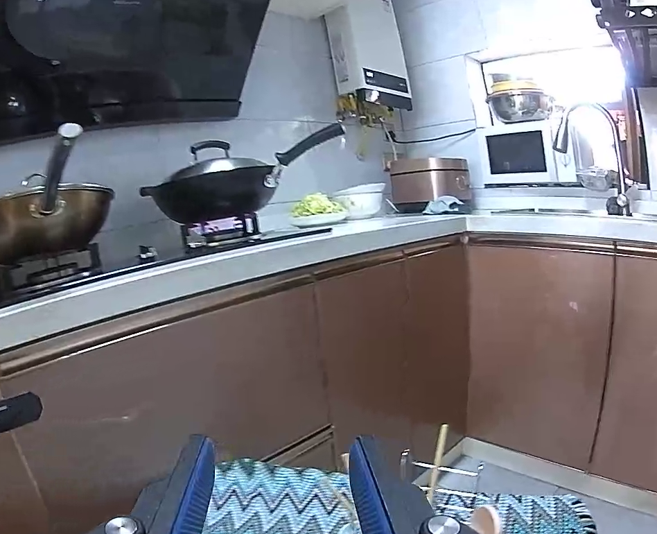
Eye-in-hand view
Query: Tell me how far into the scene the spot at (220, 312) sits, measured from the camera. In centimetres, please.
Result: Depth: 66.8 cm.
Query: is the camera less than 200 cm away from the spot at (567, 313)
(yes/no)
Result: yes
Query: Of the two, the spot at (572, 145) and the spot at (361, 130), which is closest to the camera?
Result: Pretty sure it's the spot at (572, 145).
